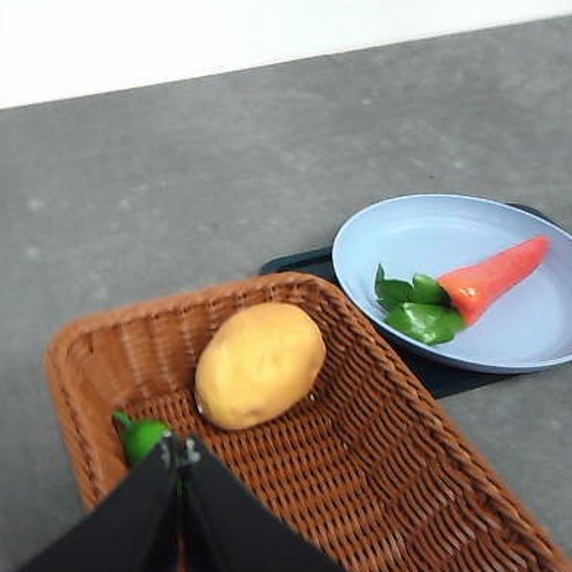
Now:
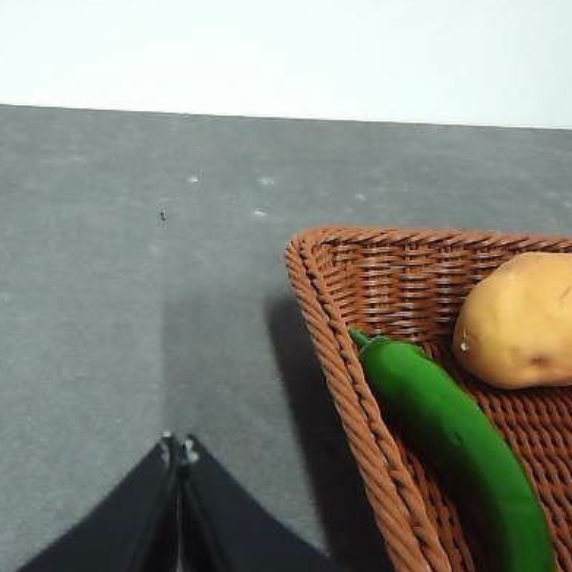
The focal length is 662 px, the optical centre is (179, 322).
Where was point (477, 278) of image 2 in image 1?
[212, 328]
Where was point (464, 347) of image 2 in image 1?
[200, 409]
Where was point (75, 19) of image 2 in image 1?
out of view
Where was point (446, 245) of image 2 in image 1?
[181, 309]
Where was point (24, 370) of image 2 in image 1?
out of view
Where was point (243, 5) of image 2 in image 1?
out of view
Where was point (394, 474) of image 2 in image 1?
out of view
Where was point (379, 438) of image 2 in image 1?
hidden
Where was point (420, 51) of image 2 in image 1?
[157, 16]
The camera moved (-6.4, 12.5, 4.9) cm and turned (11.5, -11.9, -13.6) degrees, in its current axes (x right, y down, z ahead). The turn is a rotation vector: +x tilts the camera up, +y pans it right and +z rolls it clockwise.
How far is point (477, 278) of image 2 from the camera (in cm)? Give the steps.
In image 1: (212, 328)
Lens distortion: small
With the camera's turn undone = (212, 328) rotated by (-11.5, 11.9, 13.6) degrees = (336, 490)
Disparity in y = 490 - 278 = 212 px
Pixels from centre = 490 - 322 = 168 px
Depth = (focal length · move down - pixels from centre · move ahead) / disparity = (662 · 12.5 - 168 · 4.9) / 212 = (8275 - 823.2) / 212 = 7451.8 / 212 = 35.1 cm
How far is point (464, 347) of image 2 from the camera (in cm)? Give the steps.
In image 1: (200, 409)
Lens distortion: small
With the camera's turn undone = (200, 409) rotated by (-11.5, 11.9, 13.6) degrees = (305, 573)
Disparity in y = 573 - 347 = 226 px
Pixels from centre = 573 - 322 = 251 px
Depth = (focal length · move down - pixels from centre · move ahead) / disparity = (662 · 12.5 - 251 · 4.9) / 226 = (8275 - 1229.9) / 226 = 7045.1 / 226 = 31.2 cm
